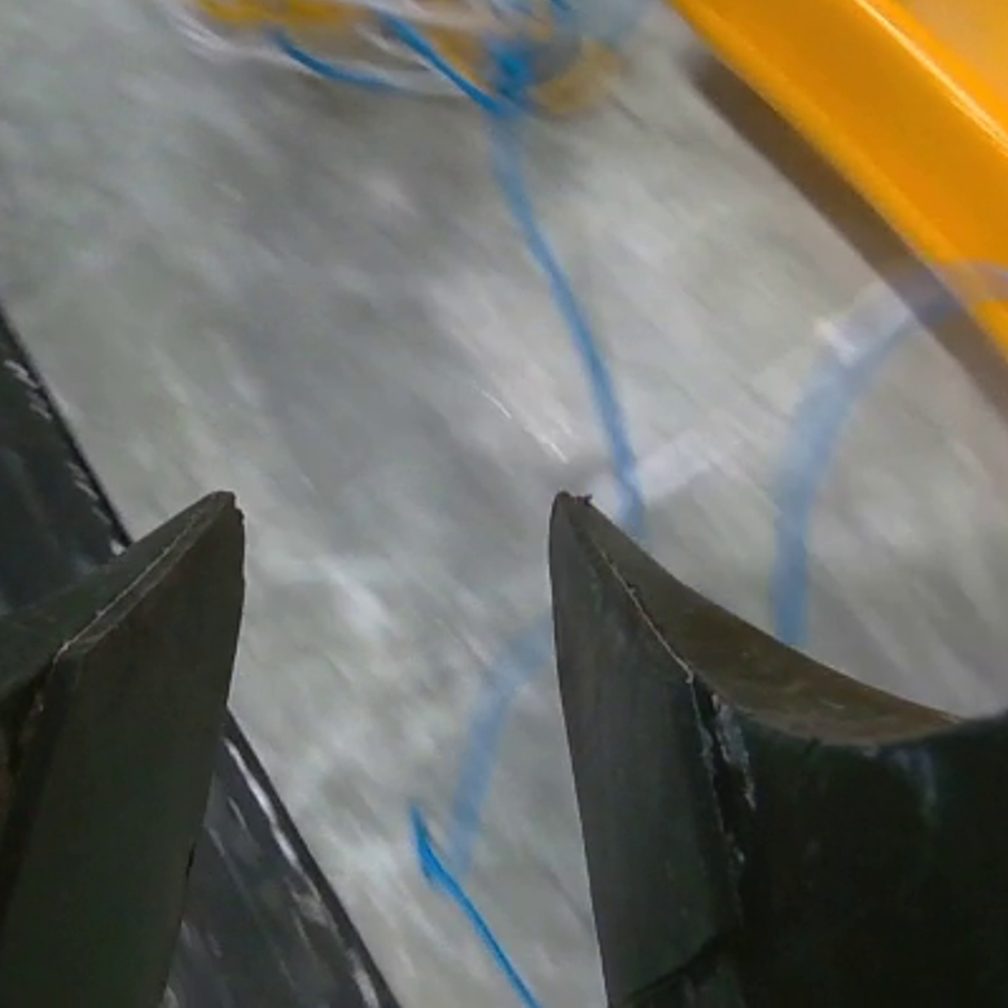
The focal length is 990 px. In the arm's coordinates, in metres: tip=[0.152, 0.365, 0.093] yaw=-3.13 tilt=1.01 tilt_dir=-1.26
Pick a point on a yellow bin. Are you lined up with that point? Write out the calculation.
Yellow bin: at (916, 79)
Spot straight below the gripper: (562, 503)
Offset right in the picture ≈ 0.074 m
Offset up in the picture ≈ 0.068 m
Picture right, in the arm's axes = (cos(yaw), sin(yaw)) = (cos(-3.13), sin(-3.13)) = (-1.000, -0.012)
Picture up, in the arm's axes = (-sin(yaw), cos(yaw)) = (0.012, -1.000)
Move = offset right * picture right + offset up * picture up = 0.074 * (-1.000, -0.012) + 0.068 * (0.012, -1.000) = (-0.073, -0.069) m
New position = tip + move = (0.152, 0.365) + (-0.073, -0.069) = (0.079, 0.296) m
Distance to move = sqrt((-0.073)^2 + (-0.069)^2) = 0.100 m
Lined up (within 0.02 m)? 0.100 >= 0.02, so no
